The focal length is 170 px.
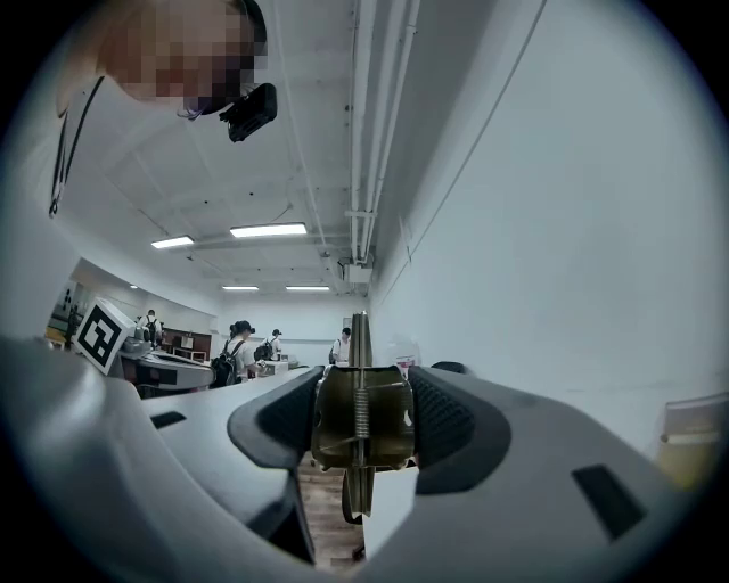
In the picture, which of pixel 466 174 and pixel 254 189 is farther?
pixel 254 189

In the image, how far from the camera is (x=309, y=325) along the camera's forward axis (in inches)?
219.77

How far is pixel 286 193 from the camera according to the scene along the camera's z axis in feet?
8.491

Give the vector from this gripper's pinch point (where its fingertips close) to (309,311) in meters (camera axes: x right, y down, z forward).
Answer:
(-1.878, 0.794, 5.609)

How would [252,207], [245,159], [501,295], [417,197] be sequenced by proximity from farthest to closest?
[252,207] → [245,159] → [417,197] → [501,295]

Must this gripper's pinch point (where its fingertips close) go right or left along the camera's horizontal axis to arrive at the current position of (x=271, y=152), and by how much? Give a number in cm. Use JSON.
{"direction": "left", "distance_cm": 131.7}

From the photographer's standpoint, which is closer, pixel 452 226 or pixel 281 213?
pixel 452 226

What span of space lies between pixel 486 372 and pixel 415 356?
0.941 m

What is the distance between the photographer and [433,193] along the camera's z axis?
46.11 inches

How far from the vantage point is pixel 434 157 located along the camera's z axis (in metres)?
1.064

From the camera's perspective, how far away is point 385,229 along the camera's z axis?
2965 mm

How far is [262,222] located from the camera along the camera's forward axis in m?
3.172

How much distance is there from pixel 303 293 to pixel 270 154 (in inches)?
178.87

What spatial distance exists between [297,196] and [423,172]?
7.314 ft

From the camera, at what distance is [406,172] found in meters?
1.719

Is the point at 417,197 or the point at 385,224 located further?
the point at 385,224

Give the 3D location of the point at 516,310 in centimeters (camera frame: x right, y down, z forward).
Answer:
(57.4, 8.9, 52.2)

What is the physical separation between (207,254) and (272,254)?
2.038 meters

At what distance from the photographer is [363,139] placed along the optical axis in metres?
1.155

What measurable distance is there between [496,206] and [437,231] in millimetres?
574

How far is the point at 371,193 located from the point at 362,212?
296 millimetres

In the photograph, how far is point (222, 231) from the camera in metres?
3.254

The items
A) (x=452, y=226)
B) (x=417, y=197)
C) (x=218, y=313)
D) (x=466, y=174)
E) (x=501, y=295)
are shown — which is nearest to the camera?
(x=501, y=295)

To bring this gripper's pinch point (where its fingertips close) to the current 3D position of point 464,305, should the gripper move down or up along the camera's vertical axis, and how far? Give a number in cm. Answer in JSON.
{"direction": "down", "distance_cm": 5.3}

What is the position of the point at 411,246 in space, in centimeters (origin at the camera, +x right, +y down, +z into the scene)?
(49.4, -41.9, 173.3)

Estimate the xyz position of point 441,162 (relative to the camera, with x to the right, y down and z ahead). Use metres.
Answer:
(0.535, -0.866, 0.985)

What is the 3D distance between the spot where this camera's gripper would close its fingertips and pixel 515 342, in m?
0.729
